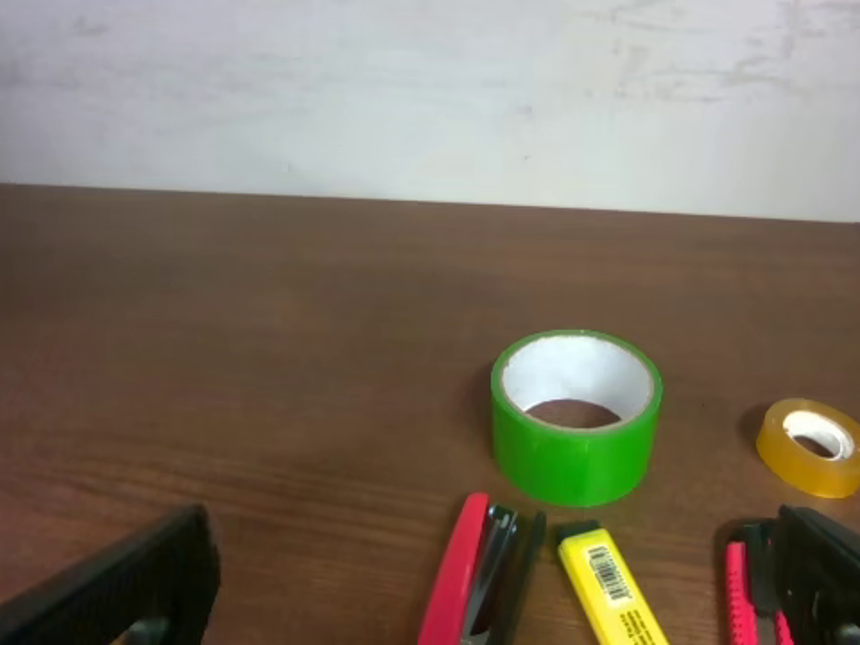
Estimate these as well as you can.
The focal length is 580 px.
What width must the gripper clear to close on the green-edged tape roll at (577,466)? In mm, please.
About 80 mm.

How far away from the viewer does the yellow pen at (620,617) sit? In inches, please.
About 9.1 in.

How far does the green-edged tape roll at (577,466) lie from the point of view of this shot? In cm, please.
About 27.9 cm.

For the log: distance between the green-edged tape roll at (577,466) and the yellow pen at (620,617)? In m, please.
About 0.069 m.

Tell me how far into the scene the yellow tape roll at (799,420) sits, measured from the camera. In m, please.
About 0.324 m.

